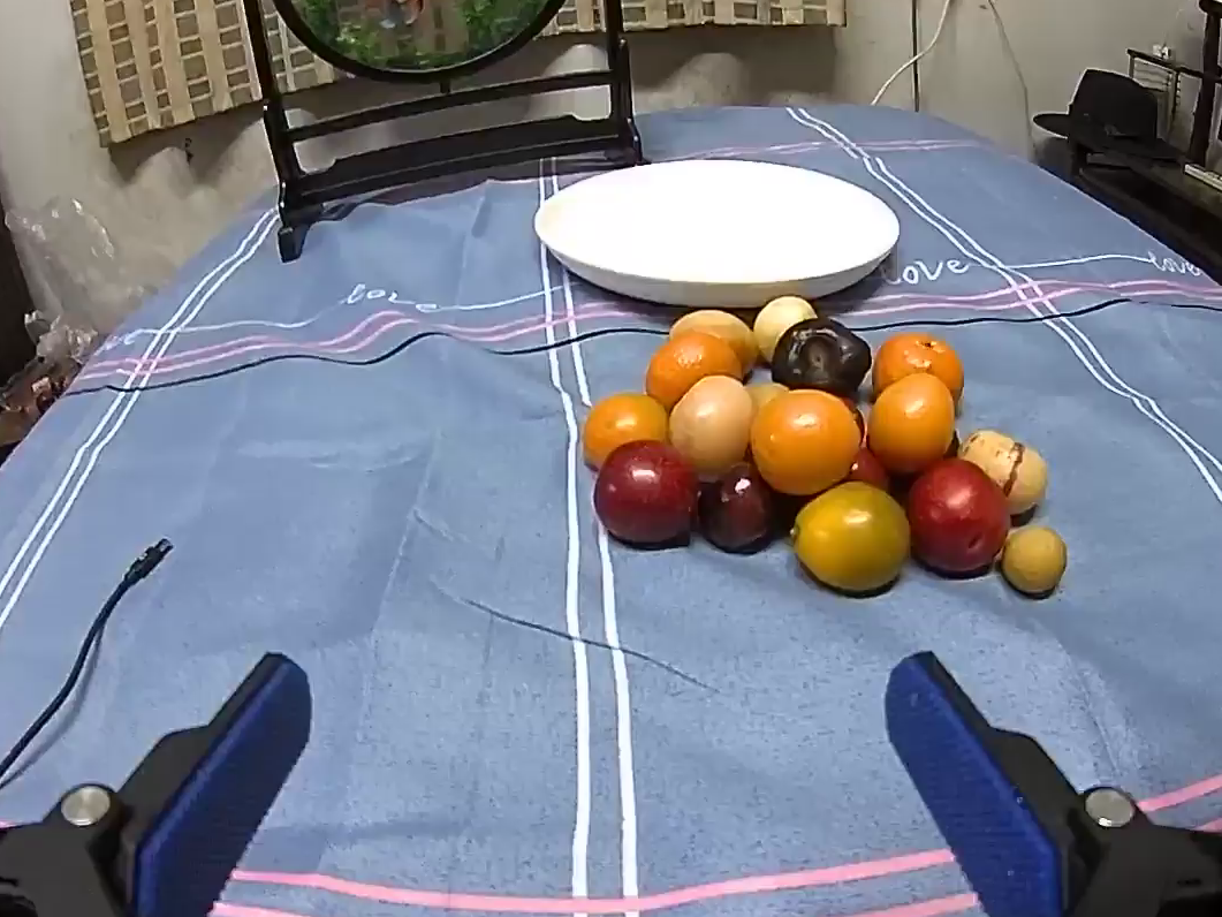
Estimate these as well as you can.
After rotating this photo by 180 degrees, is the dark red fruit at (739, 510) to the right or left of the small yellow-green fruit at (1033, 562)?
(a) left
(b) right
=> b
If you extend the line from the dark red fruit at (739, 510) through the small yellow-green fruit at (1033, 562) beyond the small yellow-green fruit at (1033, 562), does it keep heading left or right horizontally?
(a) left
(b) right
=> b
